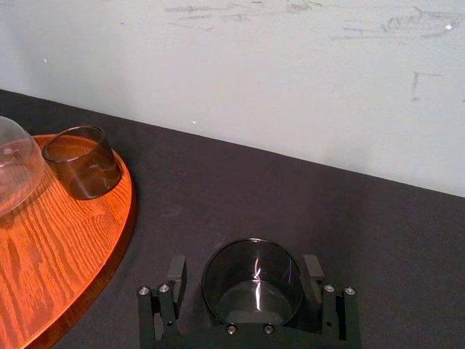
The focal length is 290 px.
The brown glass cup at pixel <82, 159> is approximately 6.2 cm in width.
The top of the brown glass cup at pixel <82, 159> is 6.1 cm above the work surface.
